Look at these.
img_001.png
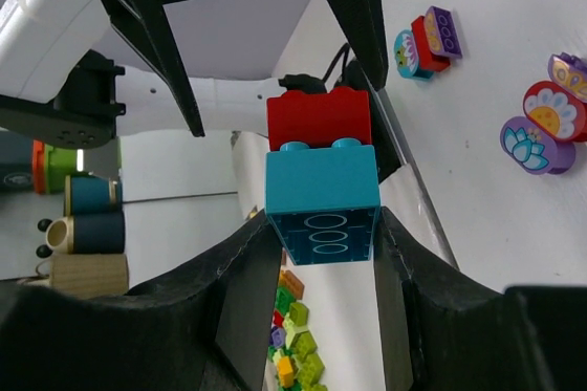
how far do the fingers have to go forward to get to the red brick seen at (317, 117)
0.009 m.
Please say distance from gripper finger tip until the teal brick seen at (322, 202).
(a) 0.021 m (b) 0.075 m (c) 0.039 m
(c)
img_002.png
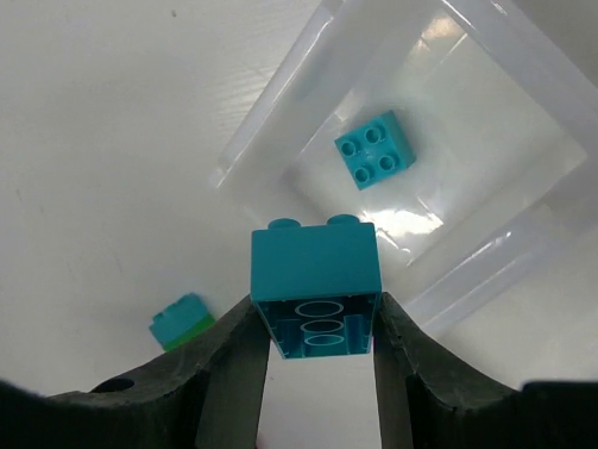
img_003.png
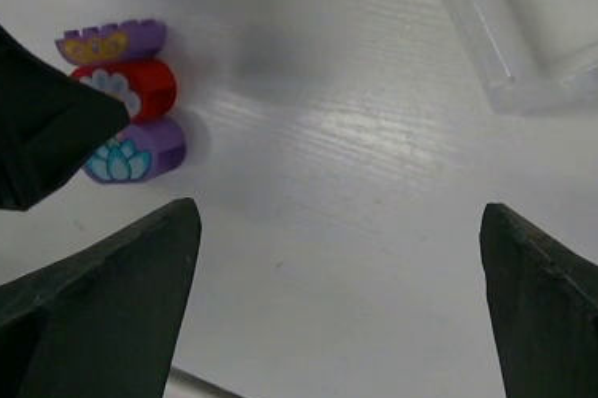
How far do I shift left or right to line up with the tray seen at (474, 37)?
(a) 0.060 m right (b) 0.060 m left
(a)
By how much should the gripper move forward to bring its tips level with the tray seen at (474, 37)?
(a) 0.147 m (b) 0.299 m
(a)
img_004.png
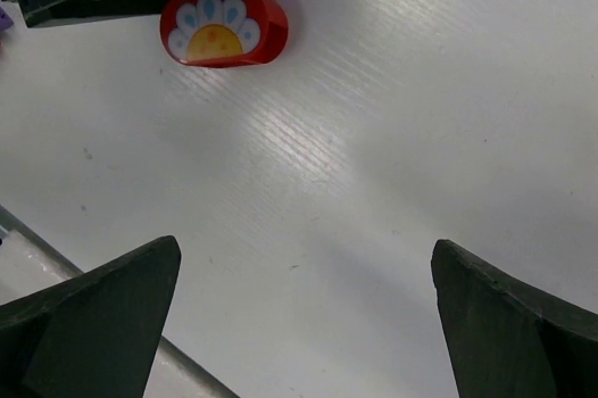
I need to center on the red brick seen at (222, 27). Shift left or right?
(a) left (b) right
(a)
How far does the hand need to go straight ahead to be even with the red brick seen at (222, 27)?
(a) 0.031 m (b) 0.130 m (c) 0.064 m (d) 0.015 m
(b)
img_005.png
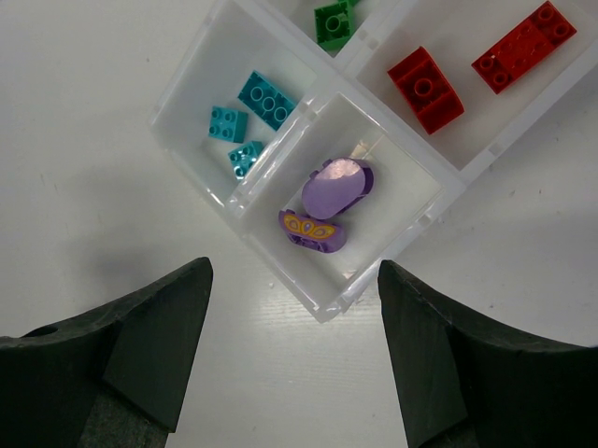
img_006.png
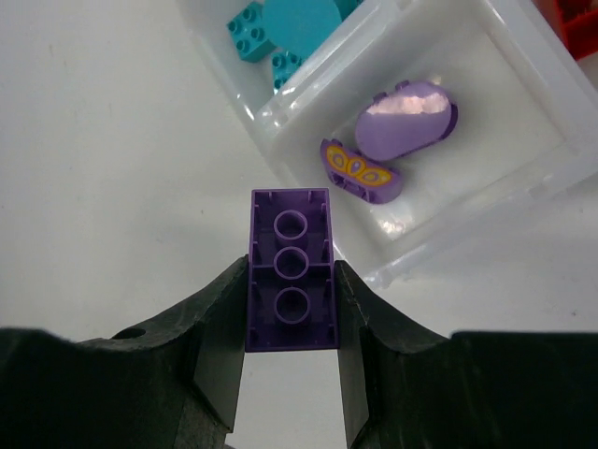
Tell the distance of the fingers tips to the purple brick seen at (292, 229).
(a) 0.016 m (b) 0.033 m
(a)
